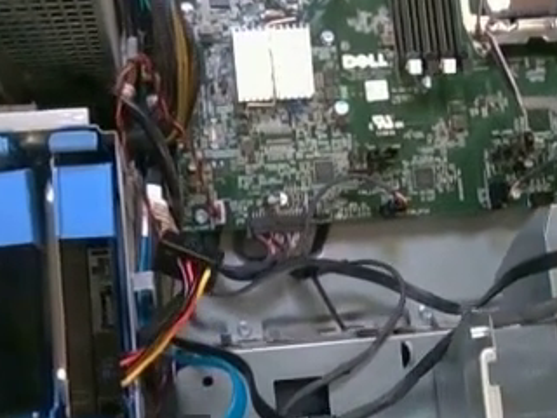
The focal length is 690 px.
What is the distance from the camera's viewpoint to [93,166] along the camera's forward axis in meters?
0.246

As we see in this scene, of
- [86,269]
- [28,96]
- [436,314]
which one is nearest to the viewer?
[86,269]

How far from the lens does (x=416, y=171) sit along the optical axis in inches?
16.18

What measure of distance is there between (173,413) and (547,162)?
0.267m

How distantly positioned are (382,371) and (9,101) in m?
0.216

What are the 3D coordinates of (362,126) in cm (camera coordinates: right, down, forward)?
(4.8, -4.7, 41.0)

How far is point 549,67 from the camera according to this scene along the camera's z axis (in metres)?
0.433

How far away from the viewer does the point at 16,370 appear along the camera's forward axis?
12.45 inches

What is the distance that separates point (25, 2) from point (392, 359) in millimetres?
217

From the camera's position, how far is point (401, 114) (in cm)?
41.5

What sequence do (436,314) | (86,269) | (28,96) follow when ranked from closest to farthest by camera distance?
(86,269)
(28,96)
(436,314)

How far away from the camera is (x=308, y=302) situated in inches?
15.89

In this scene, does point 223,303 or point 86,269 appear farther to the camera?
point 223,303

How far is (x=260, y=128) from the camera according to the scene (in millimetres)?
400

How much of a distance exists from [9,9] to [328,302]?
0.217m

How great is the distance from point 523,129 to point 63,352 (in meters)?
0.304

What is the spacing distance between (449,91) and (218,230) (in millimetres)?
160

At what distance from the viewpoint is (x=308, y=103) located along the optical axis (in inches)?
16.00

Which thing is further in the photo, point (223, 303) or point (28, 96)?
point (223, 303)

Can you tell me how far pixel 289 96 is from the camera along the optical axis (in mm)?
400

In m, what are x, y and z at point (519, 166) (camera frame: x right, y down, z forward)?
(0.139, -0.024, 0.417)

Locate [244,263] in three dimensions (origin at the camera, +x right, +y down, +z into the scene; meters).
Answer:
(-0.020, 0.032, 0.400)
